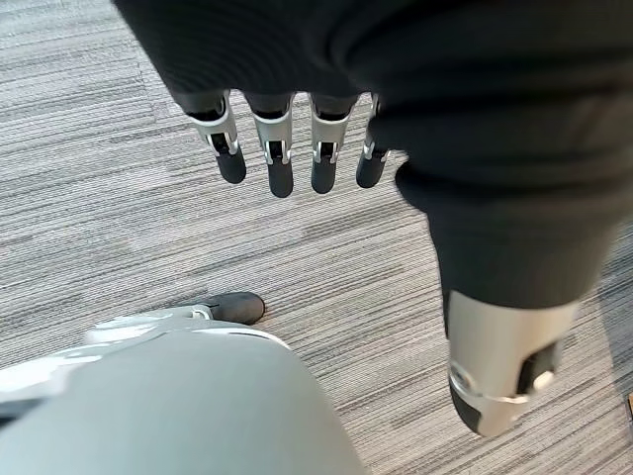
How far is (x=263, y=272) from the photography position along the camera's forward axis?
603 millimetres

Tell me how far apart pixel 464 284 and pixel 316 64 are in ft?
0.193

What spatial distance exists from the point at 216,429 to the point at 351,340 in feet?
1.643

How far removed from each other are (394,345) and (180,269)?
444 millimetres

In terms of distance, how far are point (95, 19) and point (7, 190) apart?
38.1 cm

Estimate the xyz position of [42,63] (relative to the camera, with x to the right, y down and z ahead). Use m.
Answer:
(-0.536, -0.365, 0.583)

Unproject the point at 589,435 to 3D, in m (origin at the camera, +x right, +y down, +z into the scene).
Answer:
(0.613, 0.416, 0.707)

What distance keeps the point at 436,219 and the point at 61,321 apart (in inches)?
26.78

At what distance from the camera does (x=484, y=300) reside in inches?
2.72

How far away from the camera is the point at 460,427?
2.143 feet

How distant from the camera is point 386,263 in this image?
2.149 feet

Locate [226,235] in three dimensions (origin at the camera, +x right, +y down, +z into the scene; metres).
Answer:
(-0.187, -0.039, 0.599)

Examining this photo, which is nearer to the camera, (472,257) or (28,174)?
(472,257)

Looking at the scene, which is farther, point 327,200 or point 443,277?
point 327,200

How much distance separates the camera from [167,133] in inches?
23.90

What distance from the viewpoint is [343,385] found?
1.998ft

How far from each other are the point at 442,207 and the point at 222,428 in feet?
0.452

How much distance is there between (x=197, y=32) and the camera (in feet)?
0.213

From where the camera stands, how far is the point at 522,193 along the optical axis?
0.168ft

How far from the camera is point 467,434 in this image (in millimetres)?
655

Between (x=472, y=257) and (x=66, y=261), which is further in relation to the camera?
(x=66, y=261)
